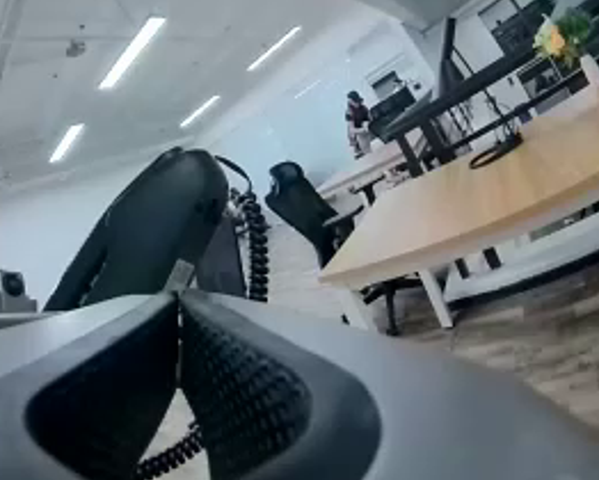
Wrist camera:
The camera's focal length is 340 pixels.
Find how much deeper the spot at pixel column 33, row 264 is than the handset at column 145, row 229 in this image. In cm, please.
402 centimetres
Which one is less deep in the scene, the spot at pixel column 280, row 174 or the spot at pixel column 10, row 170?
the spot at pixel column 280, row 174
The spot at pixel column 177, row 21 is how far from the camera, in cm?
348 centimetres
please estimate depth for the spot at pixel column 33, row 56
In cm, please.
252 centimetres
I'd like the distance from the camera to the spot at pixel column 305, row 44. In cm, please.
558 centimetres
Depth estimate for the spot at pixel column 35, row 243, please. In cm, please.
426 centimetres
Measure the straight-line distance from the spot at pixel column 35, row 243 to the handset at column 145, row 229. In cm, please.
553 centimetres
